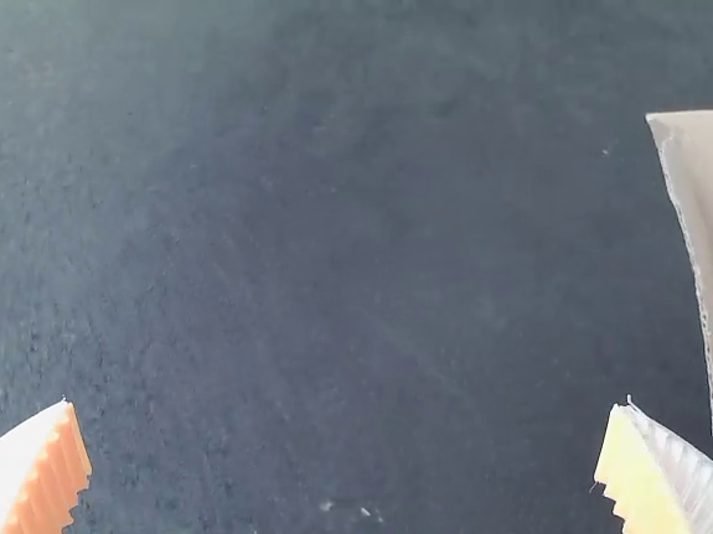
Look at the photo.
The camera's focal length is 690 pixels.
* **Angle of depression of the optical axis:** 59°
